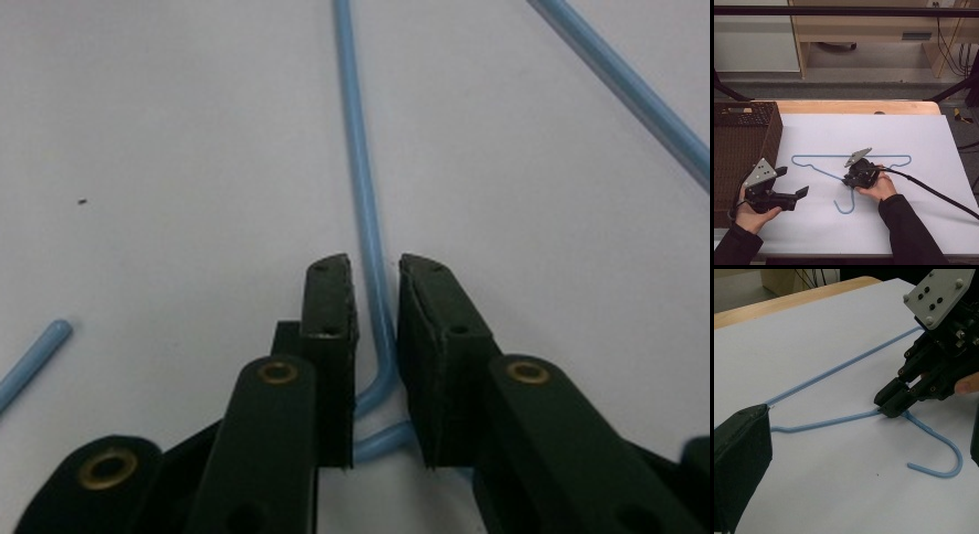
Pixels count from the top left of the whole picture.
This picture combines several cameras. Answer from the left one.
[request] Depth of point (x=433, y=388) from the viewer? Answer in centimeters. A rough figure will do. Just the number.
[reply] 7
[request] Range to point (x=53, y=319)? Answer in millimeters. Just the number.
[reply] 110
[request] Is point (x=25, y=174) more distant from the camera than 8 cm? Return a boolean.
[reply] True
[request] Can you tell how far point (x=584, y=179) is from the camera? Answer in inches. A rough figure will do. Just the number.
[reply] 5
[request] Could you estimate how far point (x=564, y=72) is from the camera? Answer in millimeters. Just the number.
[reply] 137
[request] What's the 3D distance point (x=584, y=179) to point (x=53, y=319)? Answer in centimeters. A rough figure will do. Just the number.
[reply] 13
